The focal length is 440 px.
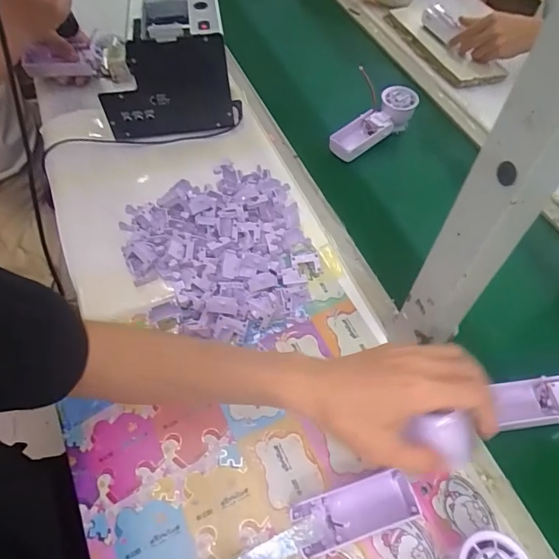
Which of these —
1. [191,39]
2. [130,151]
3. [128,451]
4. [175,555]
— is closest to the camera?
[175,555]

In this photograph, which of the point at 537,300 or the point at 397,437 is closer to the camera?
the point at 397,437

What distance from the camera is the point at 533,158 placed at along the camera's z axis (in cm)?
25.5

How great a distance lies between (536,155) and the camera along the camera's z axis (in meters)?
0.253

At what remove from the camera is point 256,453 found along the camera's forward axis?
42.5 centimetres

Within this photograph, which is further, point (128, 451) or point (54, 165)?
point (54, 165)

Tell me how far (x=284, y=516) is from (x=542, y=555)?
0.239 meters

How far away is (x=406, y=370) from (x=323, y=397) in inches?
2.43

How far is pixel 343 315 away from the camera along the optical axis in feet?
1.658

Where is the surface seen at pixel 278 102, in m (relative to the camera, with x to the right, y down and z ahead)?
(-0.001, -0.415, 1.058)

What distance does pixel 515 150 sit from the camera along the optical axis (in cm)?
26.5

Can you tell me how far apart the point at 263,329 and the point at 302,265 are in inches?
3.73

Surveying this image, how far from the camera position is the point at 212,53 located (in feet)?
2.054

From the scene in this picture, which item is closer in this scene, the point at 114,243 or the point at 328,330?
the point at 328,330

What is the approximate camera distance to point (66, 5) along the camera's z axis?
24.12 inches

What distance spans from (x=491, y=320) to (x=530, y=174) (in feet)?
1.656

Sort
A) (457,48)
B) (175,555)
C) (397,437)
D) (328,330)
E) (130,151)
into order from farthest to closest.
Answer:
1. (457,48)
2. (130,151)
3. (328,330)
4. (175,555)
5. (397,437)

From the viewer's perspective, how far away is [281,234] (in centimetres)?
54.0

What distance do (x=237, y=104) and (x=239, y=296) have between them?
349mm

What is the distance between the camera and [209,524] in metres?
0.388

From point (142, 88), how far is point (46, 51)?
24.0 cm

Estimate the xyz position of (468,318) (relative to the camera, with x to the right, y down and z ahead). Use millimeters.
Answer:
(318, 66, 729)

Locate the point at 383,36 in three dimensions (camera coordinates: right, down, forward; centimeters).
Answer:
(22.9, -53.2, 98.1)
